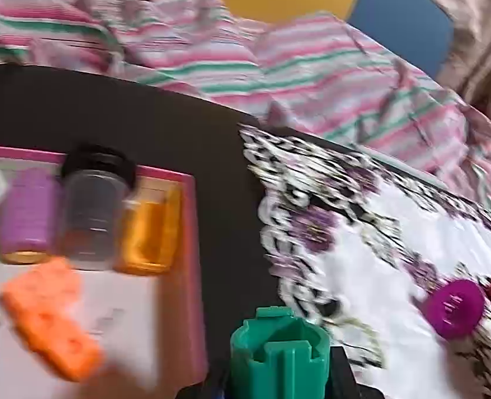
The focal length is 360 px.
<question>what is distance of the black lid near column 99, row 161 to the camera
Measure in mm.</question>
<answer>It's roughly 207 mm from the lens.</answer>
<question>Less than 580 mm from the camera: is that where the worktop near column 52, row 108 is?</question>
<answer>yes</answer>
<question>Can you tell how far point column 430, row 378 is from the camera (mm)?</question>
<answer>Roughly 228 mm from the viewpoint.</answer>
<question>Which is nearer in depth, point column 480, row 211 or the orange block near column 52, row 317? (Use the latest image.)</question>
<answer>Looks like the orange block near column 52, row 317.</answer>
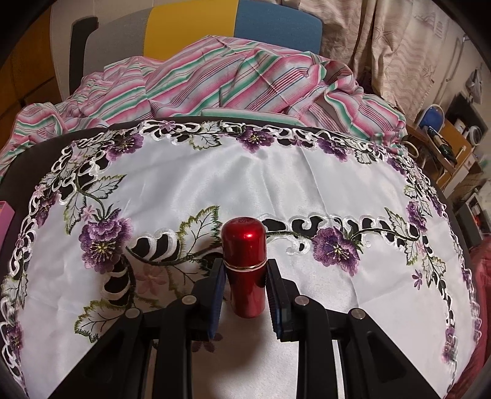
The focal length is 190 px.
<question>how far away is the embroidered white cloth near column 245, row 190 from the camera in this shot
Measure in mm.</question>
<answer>It's roughly 201 mm from the lens.</answer>
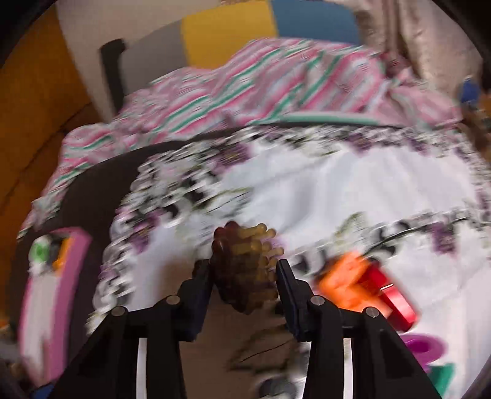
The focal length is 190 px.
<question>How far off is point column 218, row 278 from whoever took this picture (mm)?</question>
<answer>Its depth is about 112 mm.</answer>
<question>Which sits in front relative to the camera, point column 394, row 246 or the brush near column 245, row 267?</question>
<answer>Going with the brush near column 245, row 267.</answer>
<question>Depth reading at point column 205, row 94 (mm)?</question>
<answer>Maybe 450 mm.</answer>
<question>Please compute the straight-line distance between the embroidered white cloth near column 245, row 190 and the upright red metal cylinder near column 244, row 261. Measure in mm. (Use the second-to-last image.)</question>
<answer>Around 111 mm, point to point.</answer>
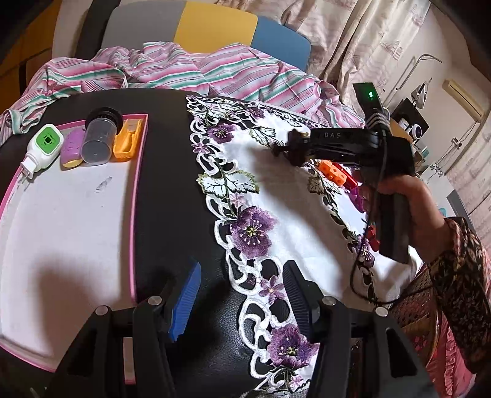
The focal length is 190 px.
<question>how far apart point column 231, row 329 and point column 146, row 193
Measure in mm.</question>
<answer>It comes to 153 mm.</answer>
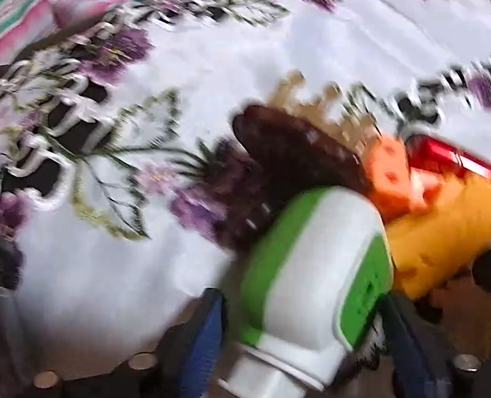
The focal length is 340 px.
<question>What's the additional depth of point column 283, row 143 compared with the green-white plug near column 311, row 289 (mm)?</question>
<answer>Something like 27 mm.</answer>
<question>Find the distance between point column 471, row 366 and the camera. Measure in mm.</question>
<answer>The camera is 61 mm from point column 471, row 366.</answer>
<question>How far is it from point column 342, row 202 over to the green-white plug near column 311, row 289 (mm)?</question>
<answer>That's roughly 32 mm.</answer>
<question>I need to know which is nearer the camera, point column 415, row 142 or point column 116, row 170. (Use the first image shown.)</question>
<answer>Should be point column 116, row 170.</answer>
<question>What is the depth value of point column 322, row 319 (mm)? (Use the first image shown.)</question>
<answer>About 239 mm from the camera.</answer>
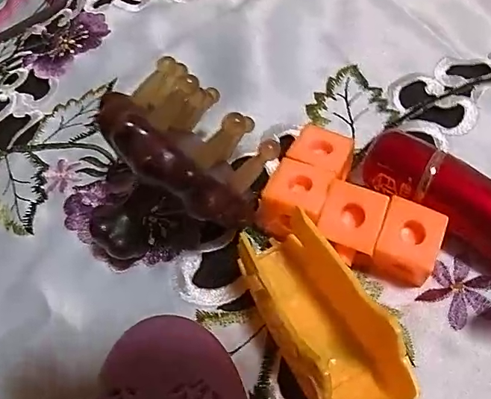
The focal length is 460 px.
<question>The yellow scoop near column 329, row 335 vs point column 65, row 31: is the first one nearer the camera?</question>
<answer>yes</answer>
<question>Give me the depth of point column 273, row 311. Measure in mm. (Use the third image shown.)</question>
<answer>It's about 132 mm away.</answer>
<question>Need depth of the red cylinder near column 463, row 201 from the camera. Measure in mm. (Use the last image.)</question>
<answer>Its depth is about 138 mm.</answer>
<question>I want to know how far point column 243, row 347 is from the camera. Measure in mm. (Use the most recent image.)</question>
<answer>It's roughly 140 mm from the lens.</answer>
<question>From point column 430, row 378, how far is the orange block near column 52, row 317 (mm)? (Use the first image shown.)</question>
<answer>I'd say 263 mm.</answer>
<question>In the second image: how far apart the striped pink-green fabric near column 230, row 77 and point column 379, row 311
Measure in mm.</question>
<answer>Around 542 mm, point to point.</answer>
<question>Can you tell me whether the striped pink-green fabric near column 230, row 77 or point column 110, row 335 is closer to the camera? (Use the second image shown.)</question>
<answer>That would be point column 110, row 335.</answer>
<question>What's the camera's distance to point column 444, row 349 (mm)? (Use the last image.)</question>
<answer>Point column 444, row 349 sits about 129 mm away.</answer>
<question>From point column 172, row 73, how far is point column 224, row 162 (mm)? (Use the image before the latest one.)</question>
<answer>Just about 80 mm.</answer>
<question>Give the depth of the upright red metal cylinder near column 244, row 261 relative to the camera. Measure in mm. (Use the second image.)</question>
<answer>The upright red metal cylinder near column 244, row 261 sits about 103 mm away.</answer>
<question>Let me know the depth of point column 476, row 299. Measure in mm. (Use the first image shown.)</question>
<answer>Its depth is about 261 mm.</answer>
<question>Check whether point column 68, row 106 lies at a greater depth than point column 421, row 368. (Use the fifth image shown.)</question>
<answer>yes</answer>
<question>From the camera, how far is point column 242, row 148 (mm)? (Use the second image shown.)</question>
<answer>239 mm from the camera.</answer>
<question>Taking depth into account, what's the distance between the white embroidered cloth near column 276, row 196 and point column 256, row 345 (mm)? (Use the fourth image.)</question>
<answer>Around 178 mm.</answer>
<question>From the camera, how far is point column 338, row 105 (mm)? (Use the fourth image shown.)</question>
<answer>Roughly 618 mm.</answer>
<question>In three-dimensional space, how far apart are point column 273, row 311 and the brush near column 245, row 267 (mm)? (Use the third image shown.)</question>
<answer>About 55 mm, straight-line.</answer>
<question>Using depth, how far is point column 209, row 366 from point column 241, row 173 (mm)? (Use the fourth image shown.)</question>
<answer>Approximately 222 mm.</answer>
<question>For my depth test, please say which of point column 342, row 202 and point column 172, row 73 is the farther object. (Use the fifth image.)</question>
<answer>Point column 172, row 73 sits farther back.</answer>
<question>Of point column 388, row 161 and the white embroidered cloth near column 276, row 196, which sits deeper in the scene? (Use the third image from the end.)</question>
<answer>The white embroidered cloth near column 276, row 196, I'd say.</answer>
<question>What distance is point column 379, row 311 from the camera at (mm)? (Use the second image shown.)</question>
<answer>134 mm or so.</answer>
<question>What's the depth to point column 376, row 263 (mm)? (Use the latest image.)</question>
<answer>That's 140 mm.</answer>
